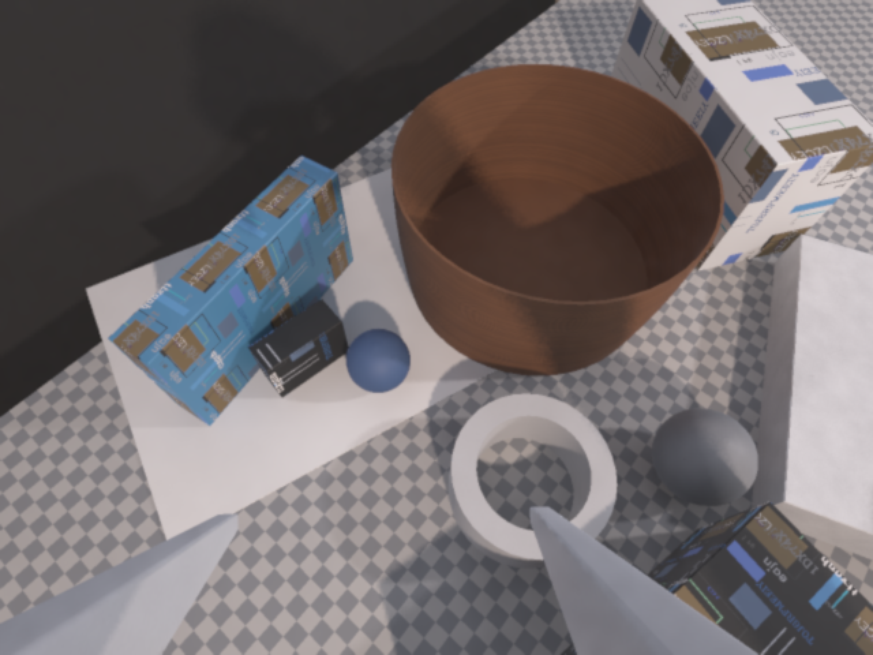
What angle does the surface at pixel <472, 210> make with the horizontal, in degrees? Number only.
0
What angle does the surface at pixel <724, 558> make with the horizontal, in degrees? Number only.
1
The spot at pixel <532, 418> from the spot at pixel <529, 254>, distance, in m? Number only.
0.176
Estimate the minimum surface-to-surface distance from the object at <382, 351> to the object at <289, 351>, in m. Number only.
0.009
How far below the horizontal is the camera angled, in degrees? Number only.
60
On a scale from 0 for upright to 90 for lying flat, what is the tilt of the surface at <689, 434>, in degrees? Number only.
52
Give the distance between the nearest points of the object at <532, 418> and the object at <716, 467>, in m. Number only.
0.036
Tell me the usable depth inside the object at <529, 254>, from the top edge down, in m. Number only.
0.117
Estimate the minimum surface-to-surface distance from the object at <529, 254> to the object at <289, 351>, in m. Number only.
0.063
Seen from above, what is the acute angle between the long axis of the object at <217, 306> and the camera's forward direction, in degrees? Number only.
29
